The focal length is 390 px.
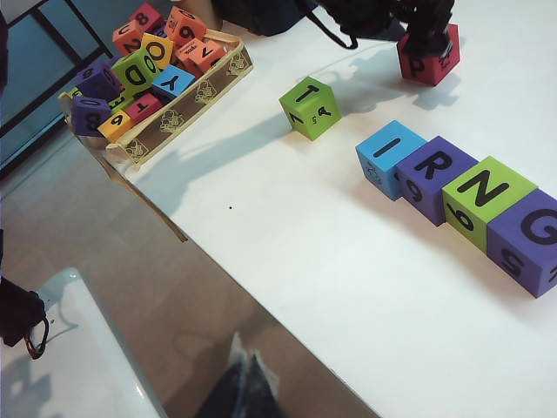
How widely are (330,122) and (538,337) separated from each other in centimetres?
32.7

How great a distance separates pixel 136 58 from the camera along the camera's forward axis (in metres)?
0.625

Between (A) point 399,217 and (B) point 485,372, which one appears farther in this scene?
(A) point 399,217

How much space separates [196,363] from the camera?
4.134 ft

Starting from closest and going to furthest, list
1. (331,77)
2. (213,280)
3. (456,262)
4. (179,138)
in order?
1. (456,262)
2. (331,77)
3. (179,138)
4. (213,280)

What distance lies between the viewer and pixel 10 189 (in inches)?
99.16

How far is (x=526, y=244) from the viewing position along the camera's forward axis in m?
0.284

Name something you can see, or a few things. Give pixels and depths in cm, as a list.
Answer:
- box (165, 117): 62.7 cm

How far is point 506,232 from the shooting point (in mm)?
295

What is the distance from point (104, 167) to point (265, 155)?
35.2 cm

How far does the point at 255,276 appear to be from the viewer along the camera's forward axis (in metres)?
0.422

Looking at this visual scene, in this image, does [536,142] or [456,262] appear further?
[536,142]

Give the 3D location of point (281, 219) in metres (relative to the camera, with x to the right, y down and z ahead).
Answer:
(-0.002, 0.014, 0.455)

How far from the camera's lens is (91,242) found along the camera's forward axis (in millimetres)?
1859

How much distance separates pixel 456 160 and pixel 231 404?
1.068 ft

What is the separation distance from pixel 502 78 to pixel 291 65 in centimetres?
31.5

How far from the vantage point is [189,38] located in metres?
0.736

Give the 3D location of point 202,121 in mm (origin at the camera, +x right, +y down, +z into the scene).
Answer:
(-133, -141, 647)
